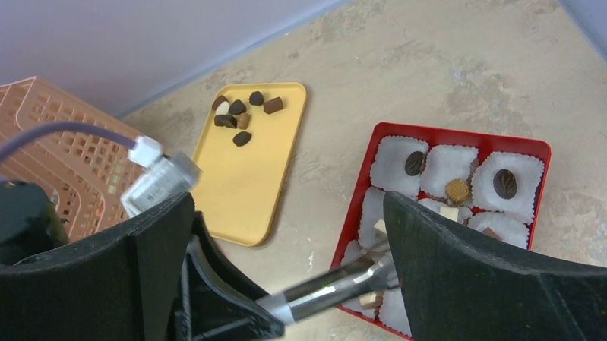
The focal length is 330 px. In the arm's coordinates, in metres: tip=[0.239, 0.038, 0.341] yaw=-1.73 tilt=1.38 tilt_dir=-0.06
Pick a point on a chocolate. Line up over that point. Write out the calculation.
Chocolate: at (505, 183)
Going straight down, the gripper lands at: (382, 260)
Gap right in the image: about 0.129 m
Gap up in the image: about 0.100 m
Image right, in the arm's axes = (cos(yaw), sin(yaw)) = (cos(-1.73), sin(-1.73)) = (-0.159, -0.987)
Image up, in the arm's axes = (-sin(yaw), cos(yaw)) = (0.987, -0.159)
Move = gap right * image right + gap up * image up = 0.129 * (-0.159, -0.987) + 0.100 * (0.987, -0.159) = (0.078, -0.143) m
New position = tip + move = (0.239, 0.038) + (0.078, -0.143) = (0.317, -0.105) m
Length of the move = sqrt(0.078^2 + (-0.143)^2) = 0.163 m
Lined up before moving (within 0.02 m)? 0.163 >= 0.02, so no
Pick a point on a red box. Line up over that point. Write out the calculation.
Red box: at (437, 136)
Going straight down, the gripper lands at: (382, 260)
Gap right in the image: about 0.067 m
Gap up in the image: about 0.175 m
Image right, in the arm's axes = (cos(yaw), sin(yaw)) = (cos(-1.73), sin(-1.73)) = (-0.159, -0.987)
Image up, in the arm's axes = (-sin(yaw), cos(yaw)) = (0.987, -0.159)
Move = gap right * image right + gap up * image up = 0.067 * (-0.159, -0.987) + 0.175 * (0.987, -0.159) = (0.162, -0.094) m
New position = tip + move = (0.239, 0.038) + (0.162, -0.094) = (0.401, -0.056) m
Length of the move = sqrt(0.162^2 + (-0.094)^2) = 0.187 m
Lined up before moving (within 0.02 m)? 0.187 >= 0.02, so no
